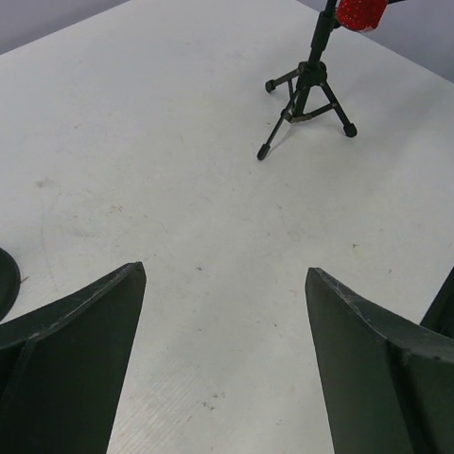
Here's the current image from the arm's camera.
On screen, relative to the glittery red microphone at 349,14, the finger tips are lower.
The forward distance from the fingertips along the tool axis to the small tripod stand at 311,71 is 15 inches.
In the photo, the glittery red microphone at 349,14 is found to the right of the gripper.
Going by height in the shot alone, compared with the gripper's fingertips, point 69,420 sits lower.
